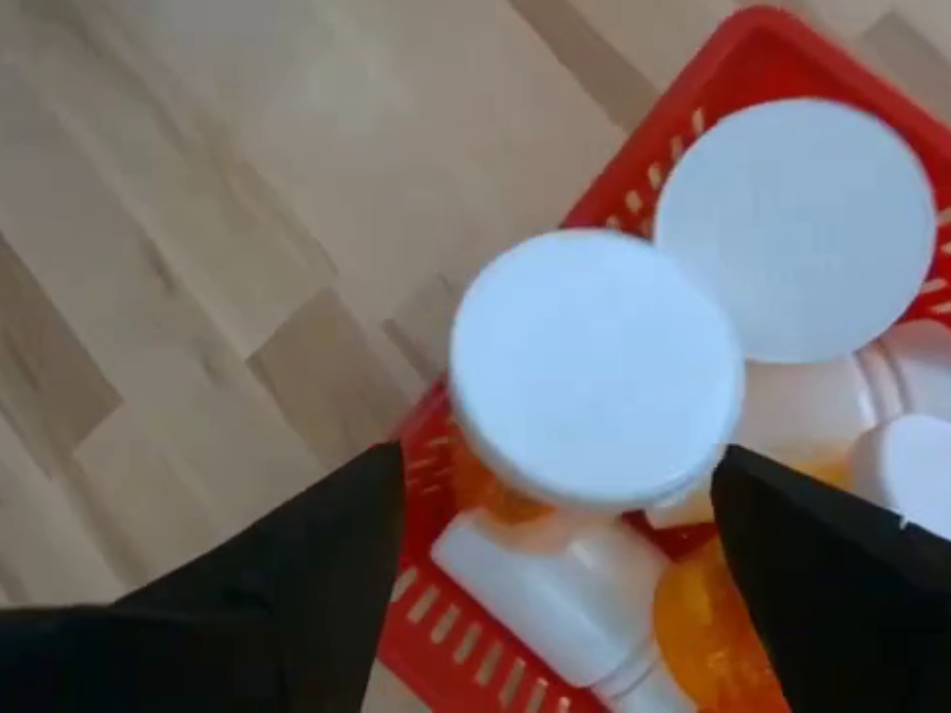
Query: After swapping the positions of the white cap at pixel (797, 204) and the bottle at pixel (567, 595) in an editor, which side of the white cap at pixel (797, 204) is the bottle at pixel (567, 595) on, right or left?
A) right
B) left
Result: A
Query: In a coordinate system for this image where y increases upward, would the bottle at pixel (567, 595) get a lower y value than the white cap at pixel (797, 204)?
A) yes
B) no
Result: A
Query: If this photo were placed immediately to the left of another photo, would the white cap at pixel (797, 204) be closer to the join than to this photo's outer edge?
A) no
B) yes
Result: B
